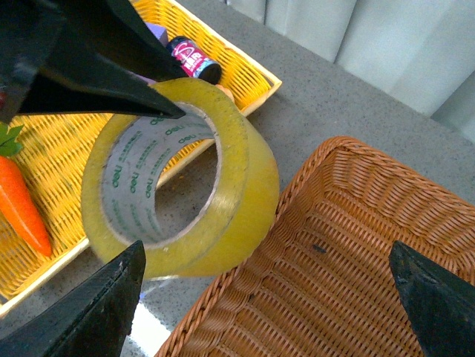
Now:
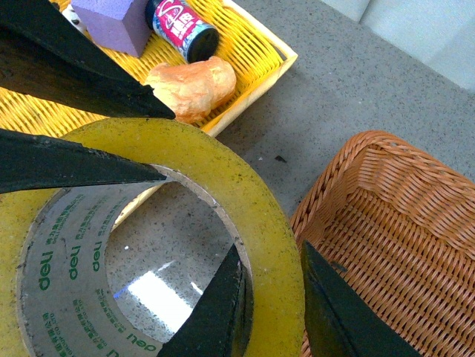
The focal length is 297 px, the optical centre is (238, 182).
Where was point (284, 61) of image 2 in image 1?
[272, 87]
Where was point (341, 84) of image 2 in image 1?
[320, 108]
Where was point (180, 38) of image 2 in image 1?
[191, 70]
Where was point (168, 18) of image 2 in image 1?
[182, 57]
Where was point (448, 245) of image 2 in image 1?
[410, 232]
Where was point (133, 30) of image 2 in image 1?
hidden
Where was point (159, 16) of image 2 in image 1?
[176, 55]
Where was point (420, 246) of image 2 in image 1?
[387, 233]
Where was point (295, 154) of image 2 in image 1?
[282, 161]
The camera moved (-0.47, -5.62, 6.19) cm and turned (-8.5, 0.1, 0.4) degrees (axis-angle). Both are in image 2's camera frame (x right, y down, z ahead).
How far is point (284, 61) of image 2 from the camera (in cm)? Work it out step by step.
In image 1: (272, 87)
Lens distortion: small
Corrected for the turn = (272, 87) rotated by (8.5, -0.1, -0.4) degrees = (273, 35)
Shift in y = 35 - 61 = -26 px
Pixels from centre = 35 - 182 = -147 px
Depth = (focal length * move down - pixels from centre * move ahead) / shift = (297 * (-5.62) - (-147) * 6.19) / (-26) = (-1669.14 - (-909.93)) / (-26) = -759.21 / (-26) = 29.2 cm
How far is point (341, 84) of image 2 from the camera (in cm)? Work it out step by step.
In image 1: (320, 108)
Lens distortion: small
Corrected for the turn = (320, 108) rotated by (8.5, -0.1, -0.4) degrees = (323, 58)
Shift in y = 58 - 84 = -26 px
Pixels from centre = 58 - 182 = -124 px
Depth = (focal length * move down - pixels from centre * move ahead) / shift = (297 * (-5.62) - (-124) * 6.19) / (-26) = (-1669.14 - (-767.56)) / (-26) = -901.58 / (-26) = 34.7 cm
